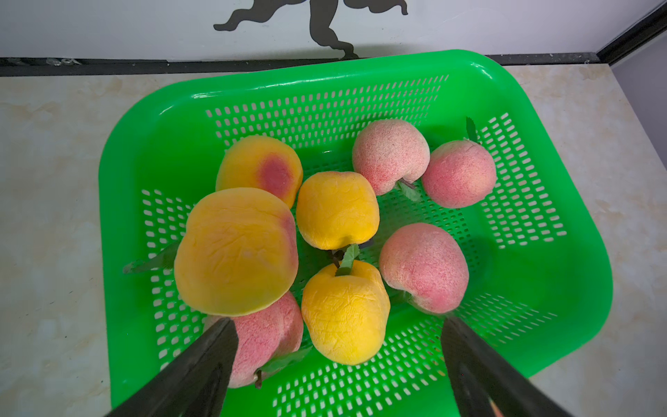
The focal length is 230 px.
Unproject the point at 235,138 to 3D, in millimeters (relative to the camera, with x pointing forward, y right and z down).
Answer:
(208, -90, -53)

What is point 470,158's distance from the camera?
0.232 m

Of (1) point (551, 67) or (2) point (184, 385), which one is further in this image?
(1) point (551, 67)

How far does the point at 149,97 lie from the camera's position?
163 mm

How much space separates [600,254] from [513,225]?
0.231ft

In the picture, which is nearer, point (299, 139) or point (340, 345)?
point (340, 345)

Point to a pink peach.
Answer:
(266, 336)

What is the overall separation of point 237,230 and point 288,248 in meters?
0.030

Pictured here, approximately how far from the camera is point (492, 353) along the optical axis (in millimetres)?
70

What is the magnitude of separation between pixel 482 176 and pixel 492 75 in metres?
0.102

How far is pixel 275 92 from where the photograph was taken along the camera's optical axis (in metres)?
0.185

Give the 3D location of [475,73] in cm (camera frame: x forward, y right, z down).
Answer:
(24.2, 14.5, -12.4)

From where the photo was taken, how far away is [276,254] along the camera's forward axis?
0.434ft

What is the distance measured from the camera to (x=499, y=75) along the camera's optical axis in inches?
9.45

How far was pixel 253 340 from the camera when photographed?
157 mm

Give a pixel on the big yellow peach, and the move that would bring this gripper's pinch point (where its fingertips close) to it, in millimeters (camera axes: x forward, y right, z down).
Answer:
[236,252], offset (27, -52, -25)

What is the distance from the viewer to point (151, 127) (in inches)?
6.36

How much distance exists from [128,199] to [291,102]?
0.132 m
